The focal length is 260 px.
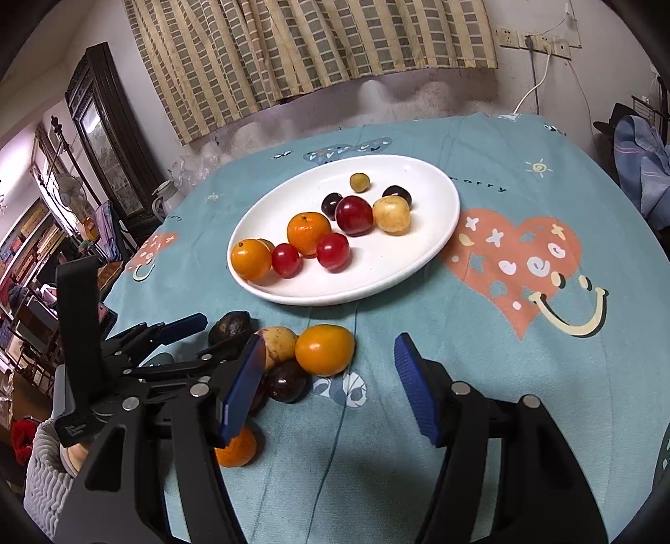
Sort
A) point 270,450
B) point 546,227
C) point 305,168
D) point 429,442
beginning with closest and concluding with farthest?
point 429,442 → point 270,450 → point 546,227 → point 305,168

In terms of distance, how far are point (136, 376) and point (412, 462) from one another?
0.569 ft

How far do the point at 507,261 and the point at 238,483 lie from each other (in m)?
0.28

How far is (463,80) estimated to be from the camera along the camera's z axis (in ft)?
2.16

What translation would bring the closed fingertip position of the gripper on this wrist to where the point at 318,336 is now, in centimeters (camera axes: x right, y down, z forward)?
(-1.0, 0.5, 3.7)

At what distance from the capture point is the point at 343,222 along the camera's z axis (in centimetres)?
25.1

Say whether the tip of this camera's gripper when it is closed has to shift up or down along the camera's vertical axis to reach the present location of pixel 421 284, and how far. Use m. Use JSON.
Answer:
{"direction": "up", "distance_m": 0.028}

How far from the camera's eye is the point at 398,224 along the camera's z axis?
0.23 meters

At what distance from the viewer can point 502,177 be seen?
253mm

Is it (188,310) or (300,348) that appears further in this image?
(188,310)

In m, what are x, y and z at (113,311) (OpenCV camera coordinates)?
(-0.399, 0.070, 0.341)

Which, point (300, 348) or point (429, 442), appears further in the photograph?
point (300, 348)

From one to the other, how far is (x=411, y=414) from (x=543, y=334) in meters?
0.11

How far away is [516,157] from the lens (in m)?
0.27

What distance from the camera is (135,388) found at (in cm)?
10.1

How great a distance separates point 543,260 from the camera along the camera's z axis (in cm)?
16.5

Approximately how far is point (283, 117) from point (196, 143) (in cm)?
55.7

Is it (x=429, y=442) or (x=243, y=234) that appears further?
(x=243, y=234)

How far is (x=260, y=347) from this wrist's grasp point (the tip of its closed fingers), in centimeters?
3.9

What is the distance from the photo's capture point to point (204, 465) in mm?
42

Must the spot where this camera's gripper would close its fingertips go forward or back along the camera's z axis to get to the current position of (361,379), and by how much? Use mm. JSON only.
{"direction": "forward", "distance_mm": 36}

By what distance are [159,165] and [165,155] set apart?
108 mm

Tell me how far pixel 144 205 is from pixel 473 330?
1.74m

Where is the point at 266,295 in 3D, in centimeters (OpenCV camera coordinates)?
(-5.3, 1.7, 20.3)

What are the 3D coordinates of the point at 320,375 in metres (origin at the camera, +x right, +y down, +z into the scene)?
(-0.007, 0.069, 0.164)

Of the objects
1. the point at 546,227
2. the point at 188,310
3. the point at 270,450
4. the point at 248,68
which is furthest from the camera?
the point at 248,68

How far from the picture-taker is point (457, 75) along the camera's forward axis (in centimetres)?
65.3
